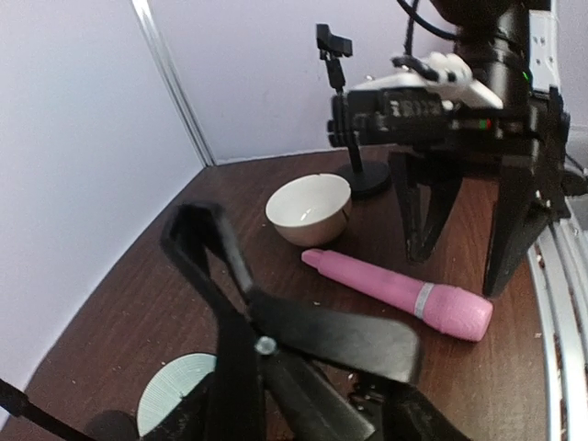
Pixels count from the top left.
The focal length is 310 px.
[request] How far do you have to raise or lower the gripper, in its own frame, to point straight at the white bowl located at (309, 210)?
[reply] 7.3cm down.
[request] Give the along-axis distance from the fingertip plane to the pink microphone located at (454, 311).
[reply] Approximately 12.9cm.
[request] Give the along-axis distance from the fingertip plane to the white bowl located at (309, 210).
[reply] Approximately 35.8cm.
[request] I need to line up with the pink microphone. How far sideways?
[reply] 13.1cm right.
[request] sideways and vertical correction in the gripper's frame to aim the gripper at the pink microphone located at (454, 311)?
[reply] 13.1cm right / 7.9cm down.
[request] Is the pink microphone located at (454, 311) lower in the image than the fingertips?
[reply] No.
